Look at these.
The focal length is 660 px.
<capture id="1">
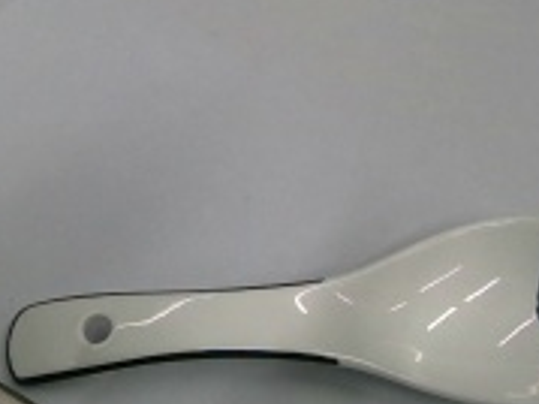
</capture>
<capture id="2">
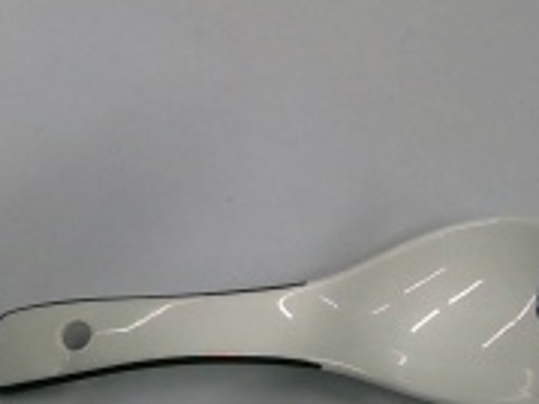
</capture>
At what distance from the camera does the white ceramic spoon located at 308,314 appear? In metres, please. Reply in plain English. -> Depth: 0.144 metres.
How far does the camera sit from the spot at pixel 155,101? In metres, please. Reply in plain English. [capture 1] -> Around 0.185 metres.
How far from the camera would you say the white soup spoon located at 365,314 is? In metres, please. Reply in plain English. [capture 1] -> It's about 0.149 metres away.
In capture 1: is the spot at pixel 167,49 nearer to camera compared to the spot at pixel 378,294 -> No.
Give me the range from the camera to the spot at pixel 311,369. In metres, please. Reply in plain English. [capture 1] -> Roughly 0.153 metres from the viewpoint.
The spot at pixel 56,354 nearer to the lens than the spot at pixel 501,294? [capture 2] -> Yes.
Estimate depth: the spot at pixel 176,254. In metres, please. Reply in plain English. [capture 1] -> Its depth is about 0.160 metres.
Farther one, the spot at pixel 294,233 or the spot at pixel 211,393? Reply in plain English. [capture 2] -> The spot at pixel 294,233 is deeper.
